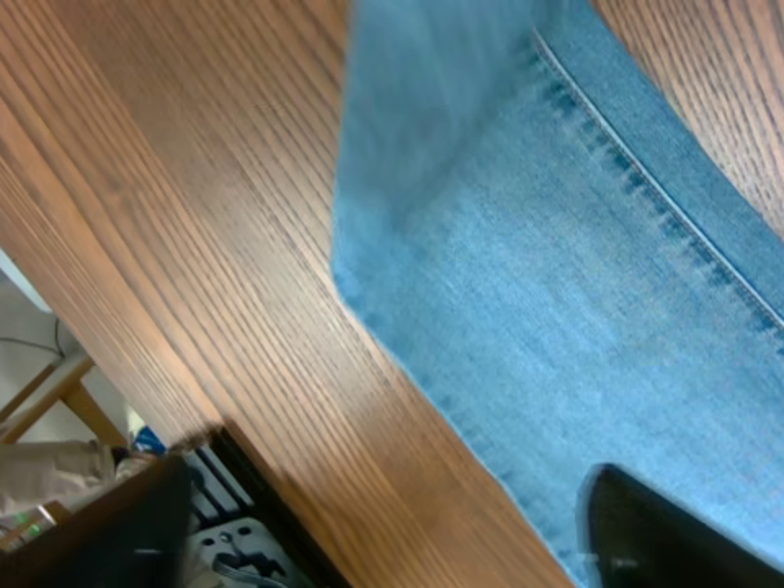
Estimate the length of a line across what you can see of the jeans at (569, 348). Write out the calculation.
Physical span ~ 18.0 cm
Opposite edges: (464, 441), (740, 198)
Apparent span = sqrt((740 - 464)**2 + (441 - 198)**2) = 368 px
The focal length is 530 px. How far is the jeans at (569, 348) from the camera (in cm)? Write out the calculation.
Depth = focal length * physical span / apparent span = 530 * 18.0 / 368 = 25.9 cm
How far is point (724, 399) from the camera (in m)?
0.254
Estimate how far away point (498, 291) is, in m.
0.260
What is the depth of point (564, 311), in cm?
25.6
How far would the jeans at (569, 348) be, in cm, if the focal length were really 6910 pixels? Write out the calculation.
Depth = focal length * physical span / apparent span = 6910 * 18.0 / 368 = 338.0 cm
